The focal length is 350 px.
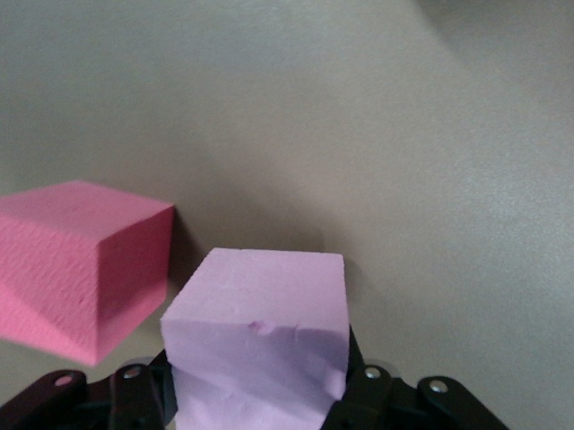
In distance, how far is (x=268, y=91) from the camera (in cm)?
16.1

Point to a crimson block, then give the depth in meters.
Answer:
(84,264), 0.134 meters

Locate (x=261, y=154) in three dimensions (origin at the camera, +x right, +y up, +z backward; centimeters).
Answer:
(-1.4, 3.1, -17.0)

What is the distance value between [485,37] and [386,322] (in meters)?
0.138

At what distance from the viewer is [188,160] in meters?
0.178

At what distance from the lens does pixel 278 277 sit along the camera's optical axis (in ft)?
0.456

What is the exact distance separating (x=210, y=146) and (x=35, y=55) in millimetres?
102

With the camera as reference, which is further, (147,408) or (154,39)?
(154,39)

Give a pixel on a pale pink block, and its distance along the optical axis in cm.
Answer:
[260,331], 11.1 cm

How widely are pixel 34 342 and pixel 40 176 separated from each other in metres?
0.096

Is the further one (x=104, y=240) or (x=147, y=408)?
(x=104, y=240)

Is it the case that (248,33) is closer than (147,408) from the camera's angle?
No

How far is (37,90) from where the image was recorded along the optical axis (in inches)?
7.16

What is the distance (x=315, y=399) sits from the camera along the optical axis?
117 mm

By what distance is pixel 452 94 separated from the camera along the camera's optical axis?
148 millimetres

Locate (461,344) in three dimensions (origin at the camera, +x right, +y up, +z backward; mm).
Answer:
(89, -65, -178)

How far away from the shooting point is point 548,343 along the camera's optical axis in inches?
6.69

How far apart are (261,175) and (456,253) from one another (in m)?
0.102

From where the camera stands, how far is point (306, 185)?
17.0 cm
